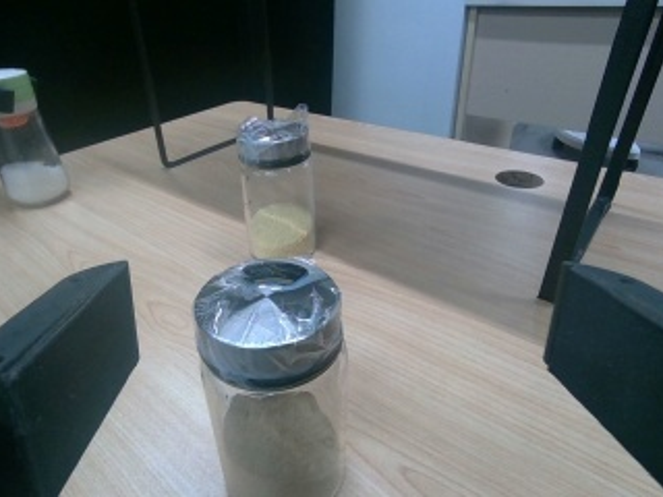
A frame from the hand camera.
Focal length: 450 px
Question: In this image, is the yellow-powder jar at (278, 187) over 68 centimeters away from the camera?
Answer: no

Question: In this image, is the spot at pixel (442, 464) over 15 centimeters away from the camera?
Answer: yes

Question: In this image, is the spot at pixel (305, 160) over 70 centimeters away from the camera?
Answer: no

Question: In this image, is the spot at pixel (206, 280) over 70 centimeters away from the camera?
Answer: no

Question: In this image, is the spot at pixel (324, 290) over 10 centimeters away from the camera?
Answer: yes

